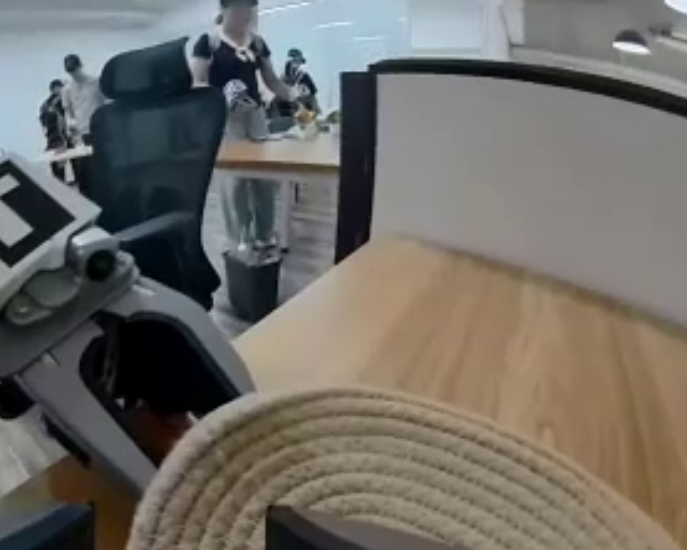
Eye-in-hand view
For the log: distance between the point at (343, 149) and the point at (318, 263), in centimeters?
171.8 cm.
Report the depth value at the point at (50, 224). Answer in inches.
5.5 in.
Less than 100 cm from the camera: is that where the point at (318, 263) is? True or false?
False.
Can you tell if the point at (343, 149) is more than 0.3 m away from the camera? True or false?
True.
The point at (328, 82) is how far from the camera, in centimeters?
503.1 cm.
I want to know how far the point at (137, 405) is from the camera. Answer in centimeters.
20.6 cm.
